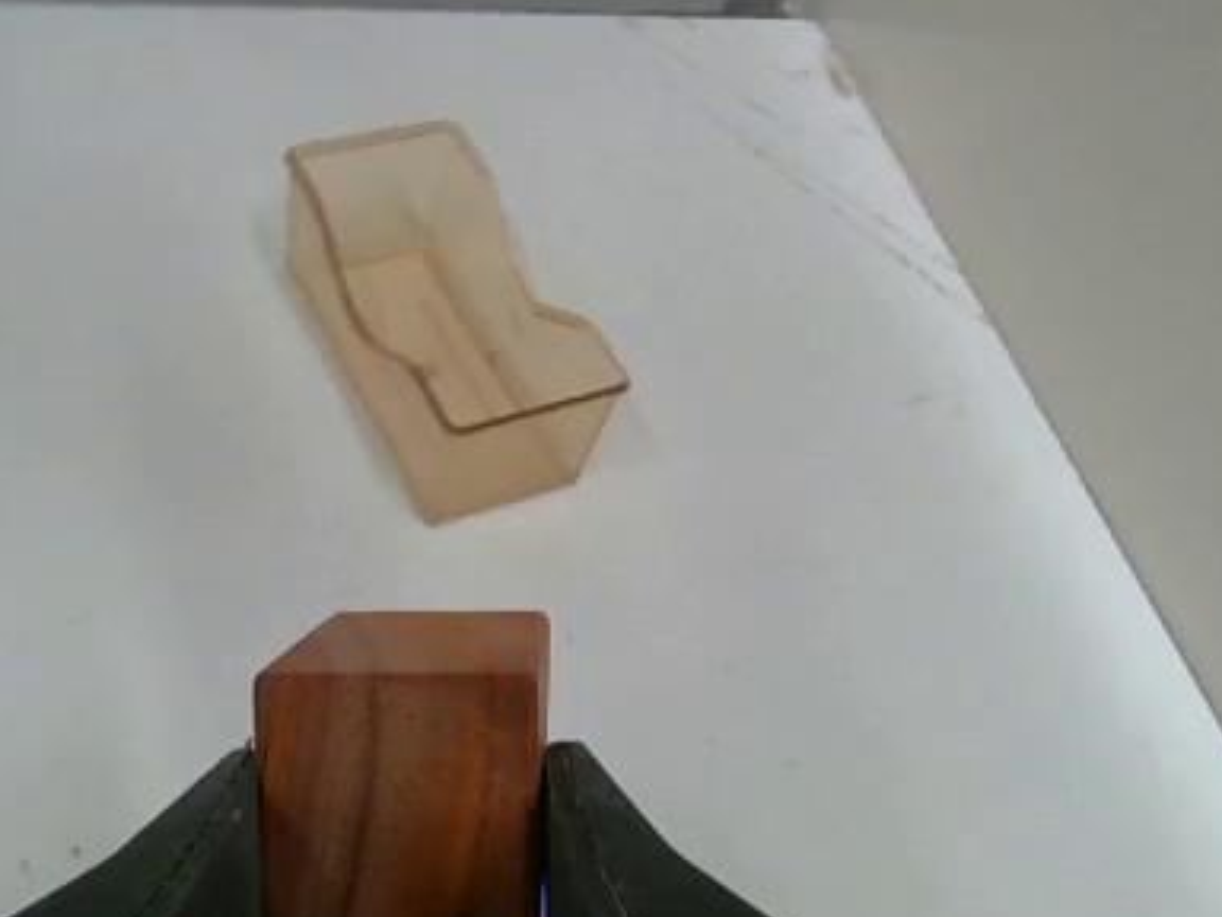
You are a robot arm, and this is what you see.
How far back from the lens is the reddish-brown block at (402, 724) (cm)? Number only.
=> 13.0
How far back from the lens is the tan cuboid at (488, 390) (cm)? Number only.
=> 55.2
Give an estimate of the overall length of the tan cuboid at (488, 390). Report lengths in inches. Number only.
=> 6.6
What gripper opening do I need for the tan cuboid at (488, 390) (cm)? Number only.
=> 8.5
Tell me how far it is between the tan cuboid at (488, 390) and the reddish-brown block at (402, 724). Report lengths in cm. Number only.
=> 43.6
